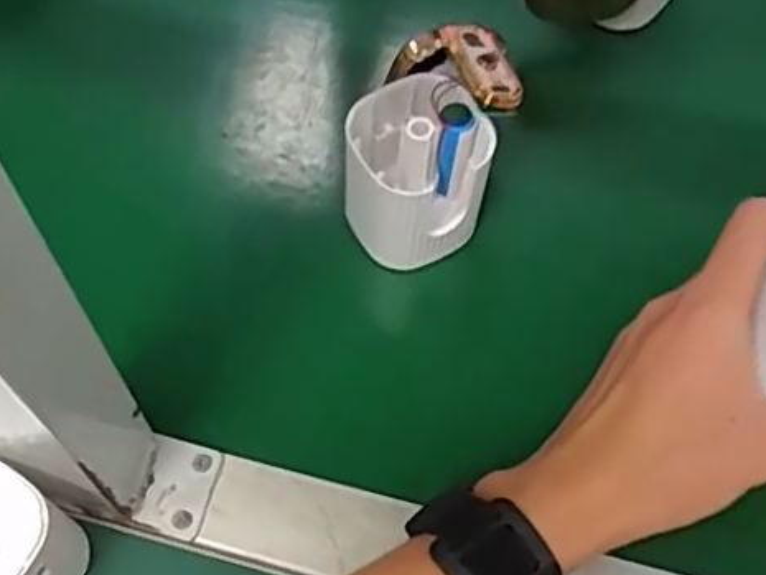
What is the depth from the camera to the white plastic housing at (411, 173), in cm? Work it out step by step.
Edge pixels: (420, 73), (420, 269)
True span across the line of sight ≈ 8.4 cm
Span in the image = 269 - 73 = 196 px
Focal length ≈ 930 px
Depth = focal length · true span / span in the image = 930 · 8.4 / 196 = 39.9 cm
